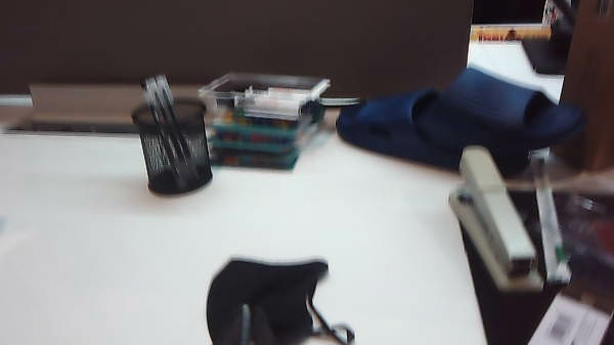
The mask seen at <277, 288>: nearer than 0.19 m to the end effector's fingertips?
Answer:
No
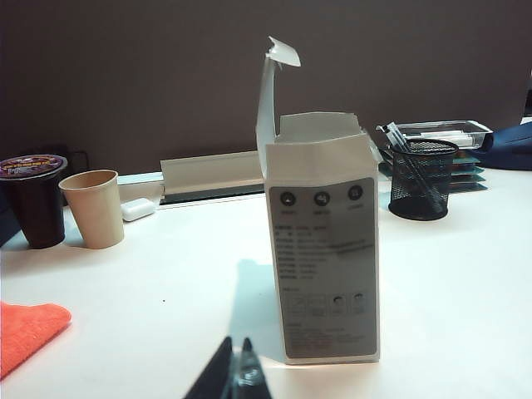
The orange cloth seen at <29, 333>: nearer than 0.72 m to the end effector's fingertips?
Answer:
Yes
